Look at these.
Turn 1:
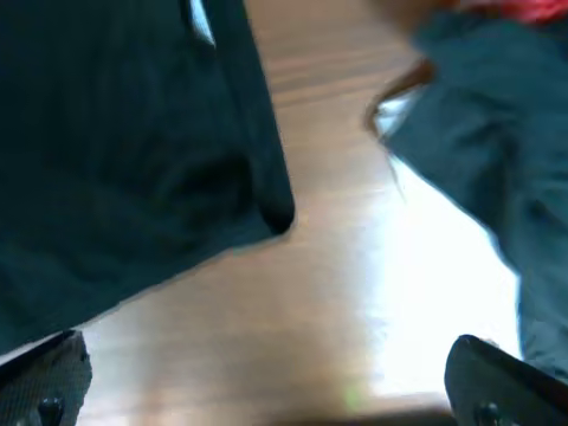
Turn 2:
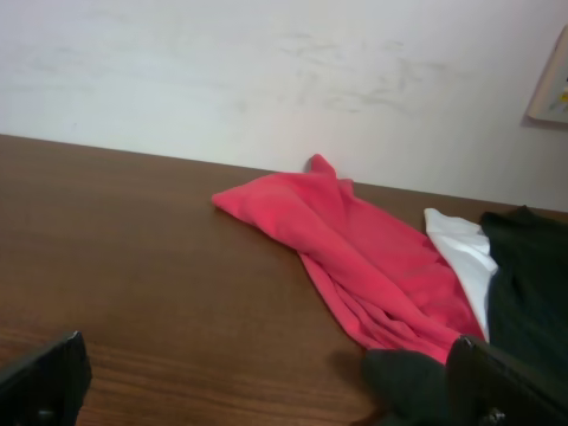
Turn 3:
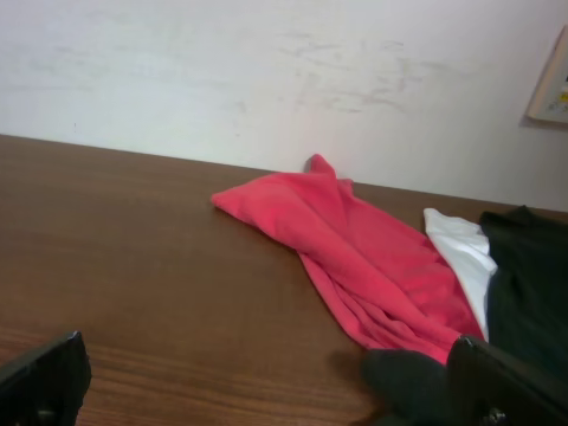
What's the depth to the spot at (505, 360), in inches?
3.1

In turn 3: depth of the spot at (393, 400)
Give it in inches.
10.2

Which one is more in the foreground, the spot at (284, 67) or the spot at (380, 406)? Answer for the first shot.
spot at (284, 67)

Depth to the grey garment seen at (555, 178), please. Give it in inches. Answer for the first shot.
9.3

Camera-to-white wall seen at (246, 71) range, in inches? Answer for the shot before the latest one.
22.5

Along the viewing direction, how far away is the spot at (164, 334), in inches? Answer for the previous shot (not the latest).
12.3

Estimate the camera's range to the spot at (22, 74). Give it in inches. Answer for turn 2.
22.6

